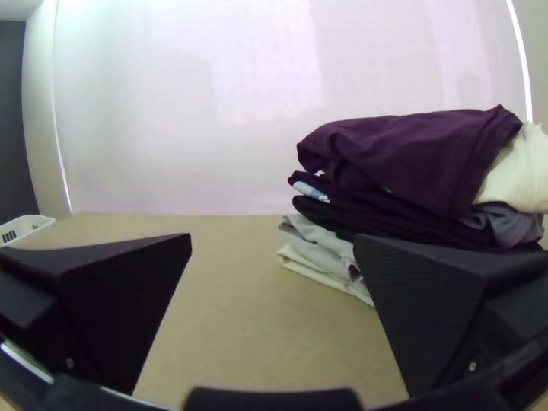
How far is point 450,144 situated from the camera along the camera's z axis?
0.192 meters

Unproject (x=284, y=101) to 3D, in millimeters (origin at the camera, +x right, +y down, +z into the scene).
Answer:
(26, -264, 630)

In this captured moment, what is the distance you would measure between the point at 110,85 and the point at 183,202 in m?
0.529

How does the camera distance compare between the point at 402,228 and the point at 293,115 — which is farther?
the point at 293,115

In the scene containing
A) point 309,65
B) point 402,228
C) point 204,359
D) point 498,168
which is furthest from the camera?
point 309,65

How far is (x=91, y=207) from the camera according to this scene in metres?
0.985

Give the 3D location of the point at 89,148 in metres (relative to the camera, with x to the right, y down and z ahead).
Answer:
(-0.775, -0.216, 0.877)

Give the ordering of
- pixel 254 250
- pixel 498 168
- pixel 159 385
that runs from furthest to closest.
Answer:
pixel 254 250 > pixel 159 385 > pixel 498 168

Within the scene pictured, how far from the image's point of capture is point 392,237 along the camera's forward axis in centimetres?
25.4

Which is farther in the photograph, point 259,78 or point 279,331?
point 259,78

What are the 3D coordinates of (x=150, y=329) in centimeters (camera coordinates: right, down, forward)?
(-4.1, 4.3, 7.3)

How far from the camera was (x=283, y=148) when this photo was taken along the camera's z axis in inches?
26.45

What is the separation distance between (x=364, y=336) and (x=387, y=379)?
0.195 feet

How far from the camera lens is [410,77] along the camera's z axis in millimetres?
525

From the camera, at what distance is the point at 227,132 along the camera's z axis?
0.697 metres

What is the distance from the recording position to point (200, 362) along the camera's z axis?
0.725 feet

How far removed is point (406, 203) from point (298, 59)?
1.654ft

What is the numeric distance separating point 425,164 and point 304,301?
0.205 meters

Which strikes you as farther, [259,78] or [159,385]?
[259,78]

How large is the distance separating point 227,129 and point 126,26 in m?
0.582

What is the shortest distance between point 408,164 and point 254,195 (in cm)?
54.7

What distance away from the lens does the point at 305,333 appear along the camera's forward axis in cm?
25.0

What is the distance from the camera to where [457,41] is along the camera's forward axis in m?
0.449
